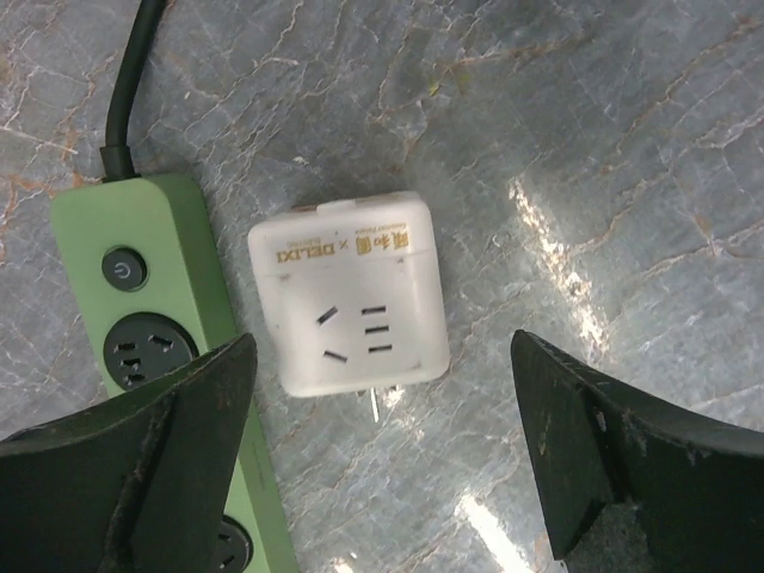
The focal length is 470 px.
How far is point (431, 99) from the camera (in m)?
0.180
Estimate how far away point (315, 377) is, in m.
0.148
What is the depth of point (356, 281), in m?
0.140
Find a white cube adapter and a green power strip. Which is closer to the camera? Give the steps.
White cube adapter: pixel (346, 269), depth ≈ 13.9 cm
Green power strip: pixel (139, 233), depth ≈ 16.6 cm
Comparison: 13.9 < 16.6
Answer: white cube adapter
